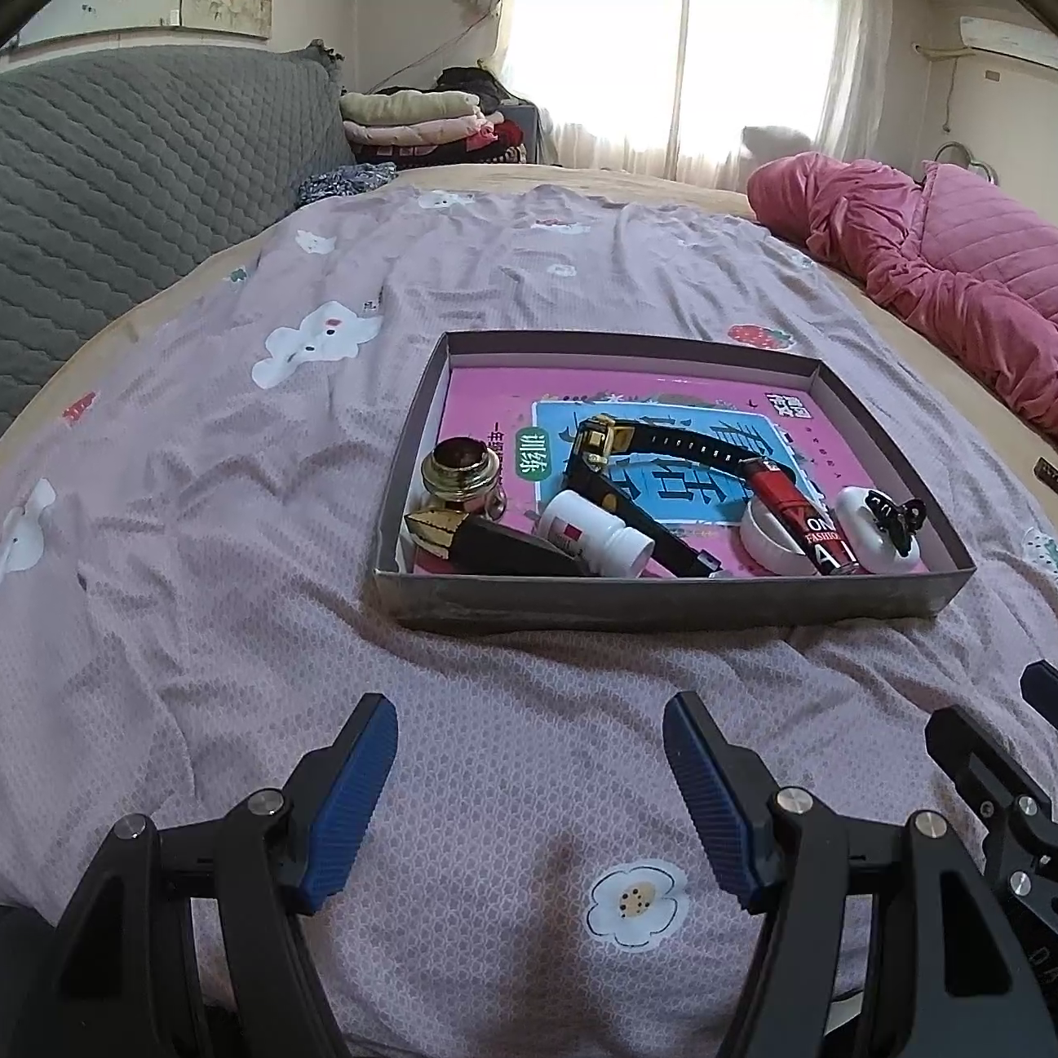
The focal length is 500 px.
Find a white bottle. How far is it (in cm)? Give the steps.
Pixel: (586, 532)
Edges: (547, 507), (644, 569)
Apparent span = sqrt((644 - 547)^2 + (569 - 507)^2) = 115 px
Actual span: about 4.9 cm
Depth = focal length * actual span / apparent span = 500 * 4.9 / 115 = 21.3 cm
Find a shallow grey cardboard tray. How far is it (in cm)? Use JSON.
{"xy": [423, 602], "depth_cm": 19.3}
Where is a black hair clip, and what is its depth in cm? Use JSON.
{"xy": [899, 520], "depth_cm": 20.6}
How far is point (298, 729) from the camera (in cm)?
17.3
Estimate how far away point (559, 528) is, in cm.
21.2
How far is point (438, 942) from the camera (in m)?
0.13
